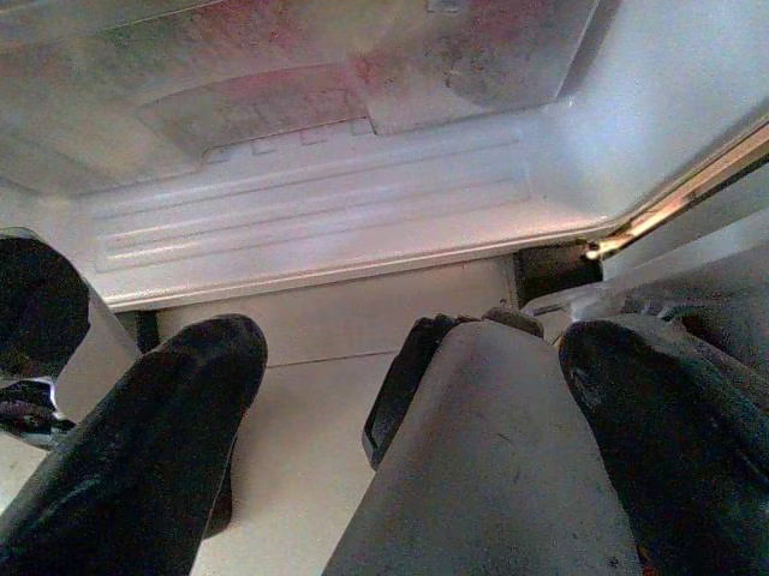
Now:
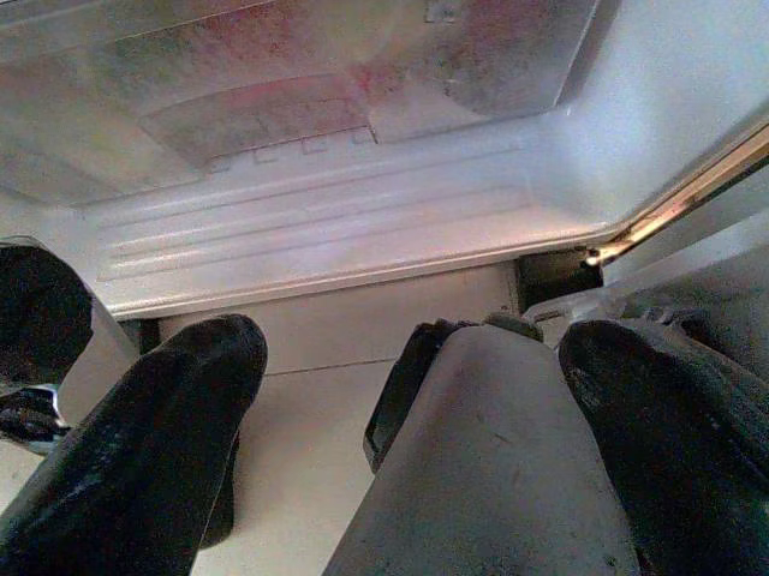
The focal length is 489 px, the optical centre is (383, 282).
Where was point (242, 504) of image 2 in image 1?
[241, 497]
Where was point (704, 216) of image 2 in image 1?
[705, 212]
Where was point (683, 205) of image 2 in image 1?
[684, 200]
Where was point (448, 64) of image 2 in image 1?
[450, 54]
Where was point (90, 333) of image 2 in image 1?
[87, 326]
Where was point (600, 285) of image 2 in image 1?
[599, 279]
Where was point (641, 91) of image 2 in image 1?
[643, 84]
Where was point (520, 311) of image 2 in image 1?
[520, 304]
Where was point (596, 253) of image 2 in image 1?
[596, 247]
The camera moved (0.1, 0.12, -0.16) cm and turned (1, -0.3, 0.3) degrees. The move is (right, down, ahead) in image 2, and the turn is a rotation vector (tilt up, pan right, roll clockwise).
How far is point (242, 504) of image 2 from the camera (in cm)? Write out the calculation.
In image 1: (241, 497)
Lens distortion: small
With the camera's turn undone = (241, 497) rotated by (-1, 0.3, -0.3) degrees = (244, 508)
Shift in y = 508 − 504 = 4 px, too small to triangulate
Depth by eye ≈ 55.7 cm
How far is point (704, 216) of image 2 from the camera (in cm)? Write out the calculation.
In image 1: (705, 212)
Lens distortion: small
With the camera's turn undone = (705, 212) rotated by (-1, 0.3, -0.3) degrees = (708, 219)
Shift in x = 708 − 704 = 4 px, too small to triangulate
Depth by eye ≈ 27.4 cm
